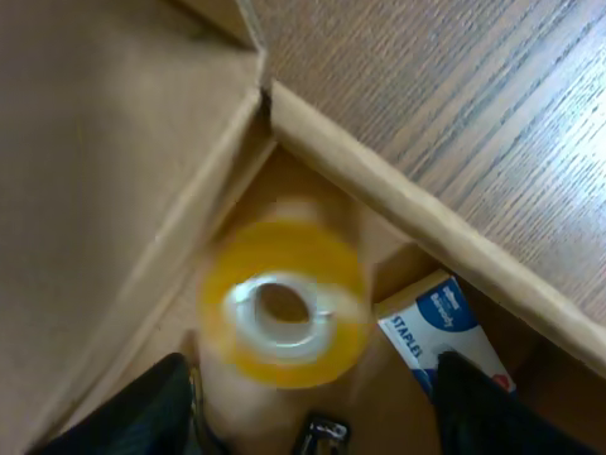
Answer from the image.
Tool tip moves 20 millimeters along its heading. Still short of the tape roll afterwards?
yep
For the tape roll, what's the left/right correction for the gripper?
left: 10 millimeters
